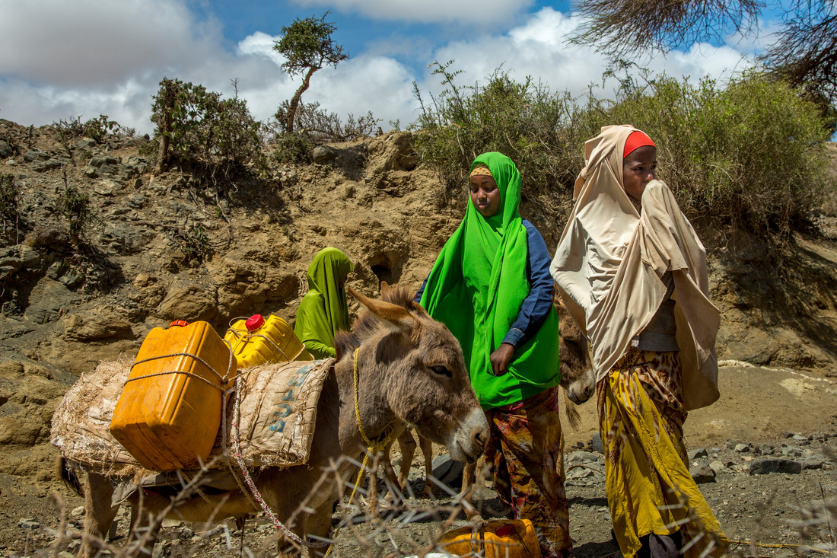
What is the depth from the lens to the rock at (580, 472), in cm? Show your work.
Opposite edges: (566, 473), (597, 469)
Actual size across the line of sight ≈ 32.6 cm
Size in pixels = sqrt((597 - 566)^2 + (473 - 469)^2) = 31 px
Focal length ≈ 550 px
Distance = focal length * actual size / size in pixels = 550 * 32.6 / 31 = 578.4 cm
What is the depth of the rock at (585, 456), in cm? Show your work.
Opposite edges: (565, 458), (599, 456)
Actual size across the line of sight ≈ 39.6 cm
Size in pixels = sqrt((599 - 565)^2 + (458 - 456)^2) = 34 px
Distance = focal length * actual size / size in pixels = 550 * 39.6 / 34 = 640.6 cm
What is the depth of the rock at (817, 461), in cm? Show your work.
Opposite edges: (801, 468), (829, 462)
Actual size across the line of sight ≈ 27.0 cm
Size in pixels = sqrt((829 - 801)^2 + (468 - 462)^2) = 29 px
Distance = focal length * actual size / size in pixels = 550 * 27.0 / 29 = 512.1 cm
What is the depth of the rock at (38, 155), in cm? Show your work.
Opposite edges: (23, 157), (50, 155)
Actual size across the line of sight ≈ 38.8 cm
Size in pixels = sqrt((50 - 23)^2 + (157 - 155)^2) = 27 px
Distance = focal length * actual size / size in pixels = 550 * 38.8 / 27 = 790.4 cm
